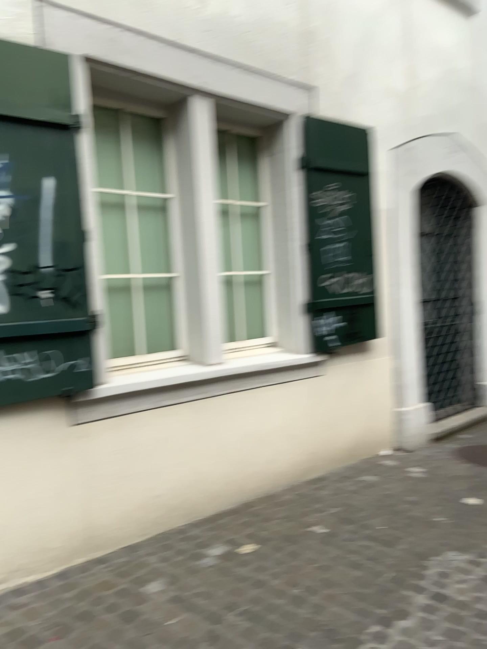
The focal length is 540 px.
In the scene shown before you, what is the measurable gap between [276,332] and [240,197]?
102 cm

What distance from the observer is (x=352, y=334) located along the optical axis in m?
4.12

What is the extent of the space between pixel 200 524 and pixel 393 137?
3.37 metres

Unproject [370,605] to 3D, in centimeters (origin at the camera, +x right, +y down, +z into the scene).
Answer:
(55, 124, 232)

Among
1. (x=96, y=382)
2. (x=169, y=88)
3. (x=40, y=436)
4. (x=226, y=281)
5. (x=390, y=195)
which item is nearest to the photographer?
(x=40, y=436)

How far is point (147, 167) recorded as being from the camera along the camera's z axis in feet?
11.2

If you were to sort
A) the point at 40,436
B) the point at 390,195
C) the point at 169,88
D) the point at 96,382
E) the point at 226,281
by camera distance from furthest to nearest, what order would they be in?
the point at 390,195 > the point at 226,281 > the point at 169,88 > the point at 96,382 > the point at 40,436

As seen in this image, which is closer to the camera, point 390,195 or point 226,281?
point 226,281

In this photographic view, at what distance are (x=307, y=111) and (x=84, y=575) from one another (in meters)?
3.21

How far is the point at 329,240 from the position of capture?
394cm

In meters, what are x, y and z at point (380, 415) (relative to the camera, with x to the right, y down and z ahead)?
(1.15, 0.82, 4.53)

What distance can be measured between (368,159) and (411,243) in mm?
892

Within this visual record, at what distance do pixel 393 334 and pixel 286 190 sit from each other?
1.61 metres

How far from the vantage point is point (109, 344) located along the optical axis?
10.8ft

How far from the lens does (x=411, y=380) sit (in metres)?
4.76

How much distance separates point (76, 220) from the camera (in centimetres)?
266

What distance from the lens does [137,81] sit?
3.05 m

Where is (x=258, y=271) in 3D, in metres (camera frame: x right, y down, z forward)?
(0.12, -0.34, 4.04)

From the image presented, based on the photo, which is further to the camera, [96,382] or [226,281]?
[226,281]

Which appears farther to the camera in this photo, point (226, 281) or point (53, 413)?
point (226, 281)

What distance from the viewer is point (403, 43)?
4.52 m

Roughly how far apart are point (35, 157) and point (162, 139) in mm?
1095

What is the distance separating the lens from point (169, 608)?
2322 millimetres
